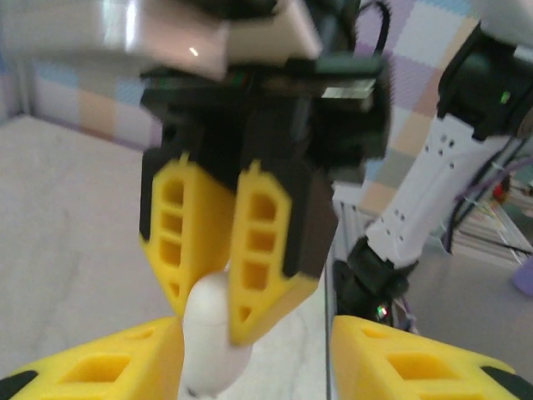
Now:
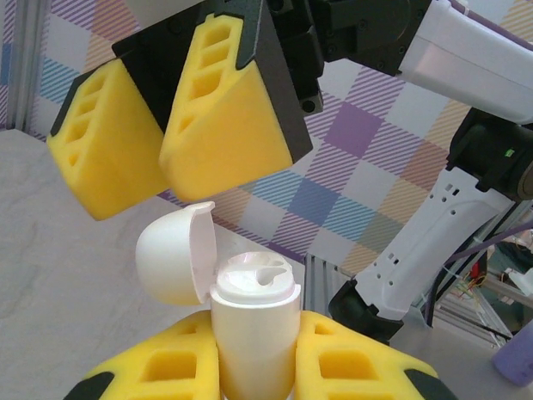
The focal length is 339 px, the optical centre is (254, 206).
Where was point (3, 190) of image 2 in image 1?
[30, 182]
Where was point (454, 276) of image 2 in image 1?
[473, 203]
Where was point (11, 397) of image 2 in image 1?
hidden
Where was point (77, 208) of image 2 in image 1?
[100, 188]
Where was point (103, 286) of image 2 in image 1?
[139, 261]
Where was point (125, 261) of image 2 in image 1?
hidden
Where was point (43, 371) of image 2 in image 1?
hidden
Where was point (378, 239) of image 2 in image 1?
[394, 176]
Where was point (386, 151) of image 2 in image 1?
[396, 86]
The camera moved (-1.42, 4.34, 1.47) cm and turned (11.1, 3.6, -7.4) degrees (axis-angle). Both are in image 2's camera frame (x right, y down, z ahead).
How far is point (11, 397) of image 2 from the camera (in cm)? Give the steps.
In image 1: hidden, so can't triangulate
Estimated depth: about 31.7 cm
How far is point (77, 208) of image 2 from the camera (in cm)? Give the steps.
In image 1: (100, 188)
Lens distortion: small
Without the rotation = (100, 188) rotated by (-11.1, -3.6, 7.4) degrees = (72, 232)
Disparity in y = 232 - 208 = 24 px
Pixels from centre = 232 - 206 = 26 px
Depth = (focal length * move down - pixels from centre * move ahead) / disparity = (339 * 4.34 - 26 * 1.47) / 24 = (1471.26 - 38.22) / 24 = 1433.04 / 24 = 59.7 cm
